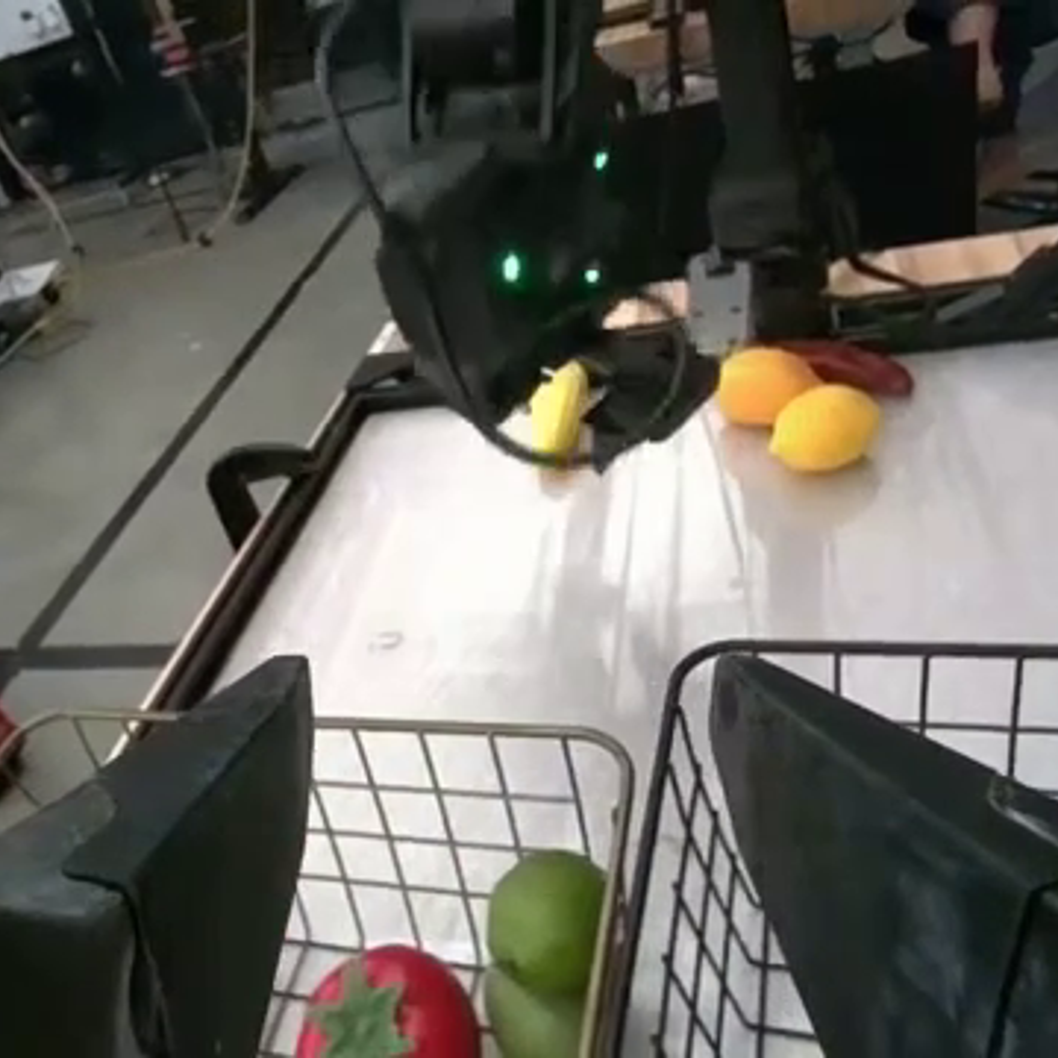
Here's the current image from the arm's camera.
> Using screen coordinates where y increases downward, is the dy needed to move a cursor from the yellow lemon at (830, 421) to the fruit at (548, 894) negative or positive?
positive
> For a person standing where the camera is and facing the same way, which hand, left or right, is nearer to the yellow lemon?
right
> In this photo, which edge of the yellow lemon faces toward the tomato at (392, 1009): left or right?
left
